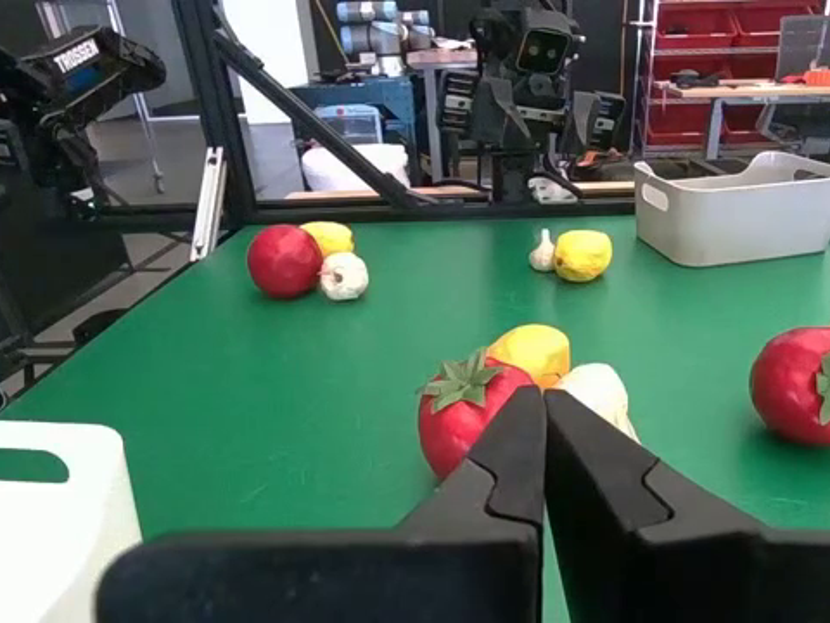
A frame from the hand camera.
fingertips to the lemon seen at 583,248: 0.429 m
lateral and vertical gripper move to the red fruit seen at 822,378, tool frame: right 0.161 m and down 0.076 m
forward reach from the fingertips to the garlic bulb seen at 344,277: 0.385 m
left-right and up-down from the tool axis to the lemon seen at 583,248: right 0.075 m and down 0.070 m
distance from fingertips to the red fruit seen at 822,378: 0.242 m
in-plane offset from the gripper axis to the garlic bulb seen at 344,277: left 0.142 m and down 0.089 m
